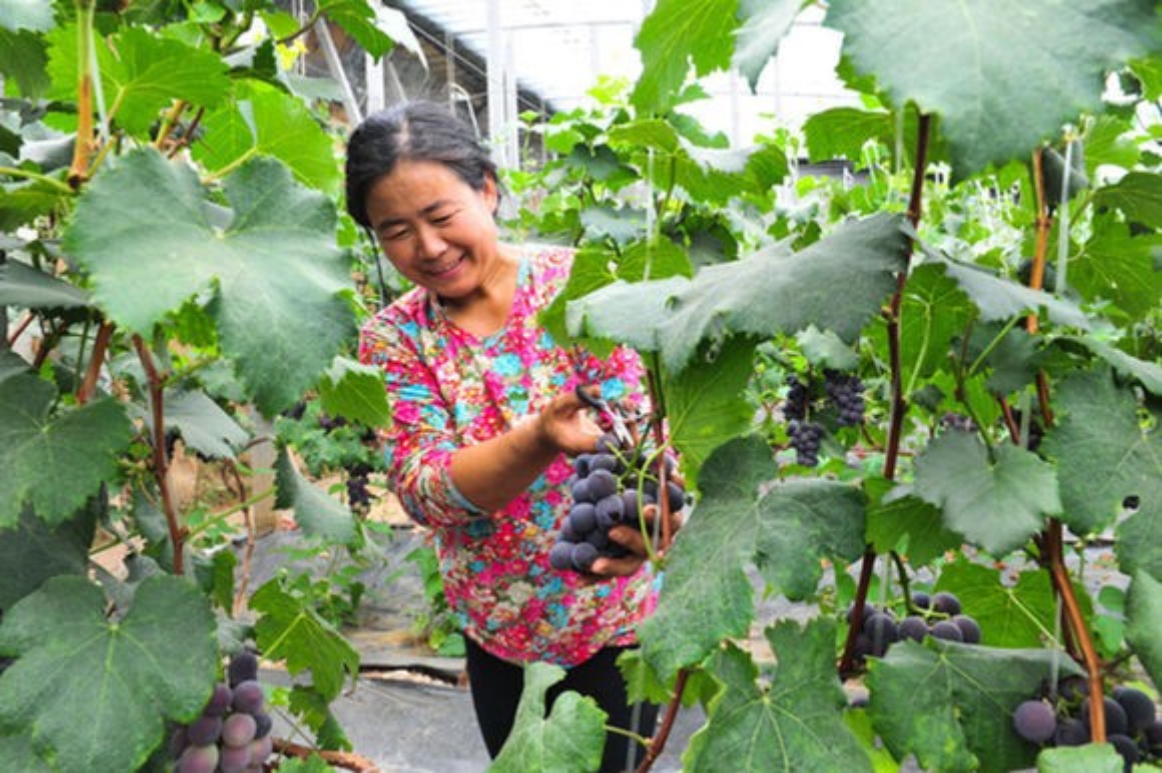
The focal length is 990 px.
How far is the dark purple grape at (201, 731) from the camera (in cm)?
103.7
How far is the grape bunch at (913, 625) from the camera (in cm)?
89.8
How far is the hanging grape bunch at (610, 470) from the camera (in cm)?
98.5
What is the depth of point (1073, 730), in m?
0.71
